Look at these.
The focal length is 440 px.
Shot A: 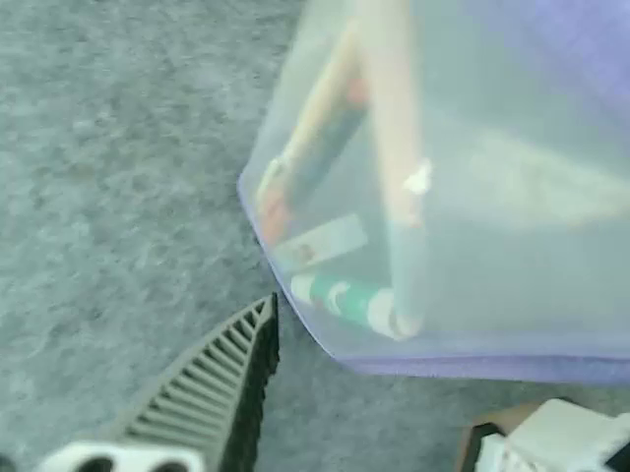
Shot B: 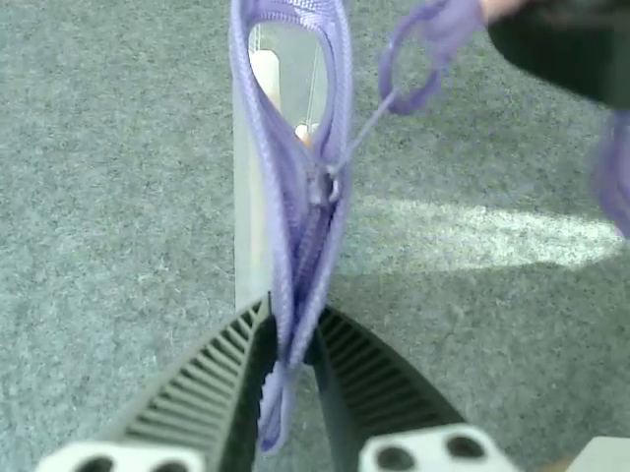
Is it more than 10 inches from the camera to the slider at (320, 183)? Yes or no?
No.
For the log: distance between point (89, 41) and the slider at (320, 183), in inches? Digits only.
13.9
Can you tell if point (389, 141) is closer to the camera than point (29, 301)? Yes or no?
No.
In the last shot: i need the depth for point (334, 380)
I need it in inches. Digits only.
3.8
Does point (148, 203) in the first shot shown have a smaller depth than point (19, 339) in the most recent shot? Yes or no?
Yes.
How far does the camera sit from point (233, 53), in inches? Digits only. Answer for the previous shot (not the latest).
10.4
